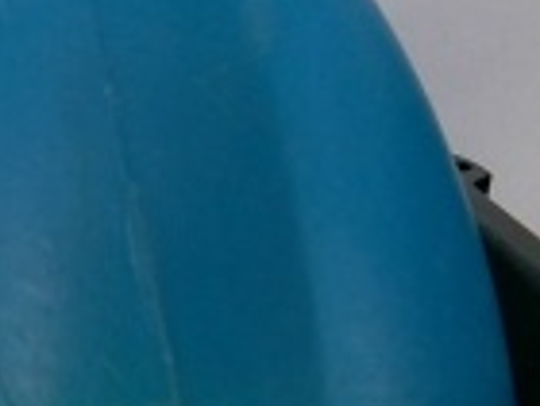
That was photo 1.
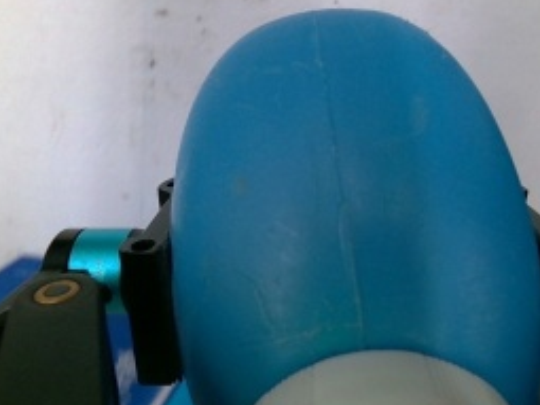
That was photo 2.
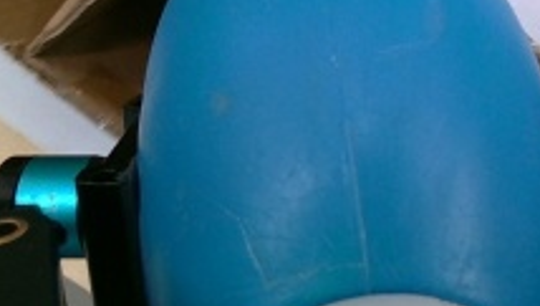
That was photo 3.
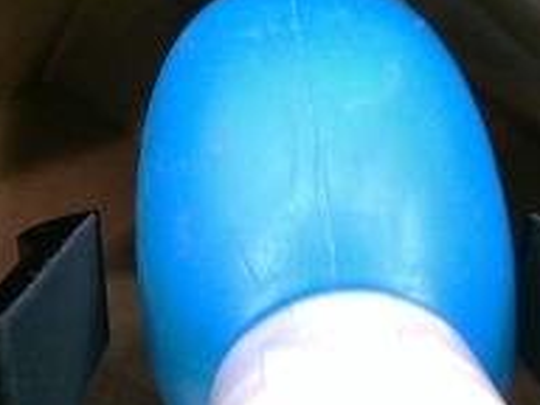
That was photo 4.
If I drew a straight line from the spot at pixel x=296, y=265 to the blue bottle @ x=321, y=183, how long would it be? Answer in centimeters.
1.1 cm

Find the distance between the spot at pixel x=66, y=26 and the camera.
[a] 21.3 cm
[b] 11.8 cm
[a] 21.3 cm

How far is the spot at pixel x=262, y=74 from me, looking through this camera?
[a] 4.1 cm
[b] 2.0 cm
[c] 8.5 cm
[c] 8.5 cm

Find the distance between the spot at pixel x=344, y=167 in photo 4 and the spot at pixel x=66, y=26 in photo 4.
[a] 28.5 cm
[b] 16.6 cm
[b] 16.6 cm

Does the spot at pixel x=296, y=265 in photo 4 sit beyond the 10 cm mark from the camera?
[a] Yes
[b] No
[b] No

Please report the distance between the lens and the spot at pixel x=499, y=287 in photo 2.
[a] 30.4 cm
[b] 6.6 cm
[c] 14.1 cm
[b] 6.6 cm

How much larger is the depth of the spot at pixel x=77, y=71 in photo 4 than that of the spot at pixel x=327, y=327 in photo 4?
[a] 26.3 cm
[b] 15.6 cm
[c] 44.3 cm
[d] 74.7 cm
[b] 15.6 cm

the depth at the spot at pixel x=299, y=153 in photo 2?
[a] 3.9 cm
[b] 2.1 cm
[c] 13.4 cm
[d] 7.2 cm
[d] 7.2 cm

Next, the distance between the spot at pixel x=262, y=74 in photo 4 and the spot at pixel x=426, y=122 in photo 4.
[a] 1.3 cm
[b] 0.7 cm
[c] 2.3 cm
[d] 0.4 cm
[c] 2.3 cm

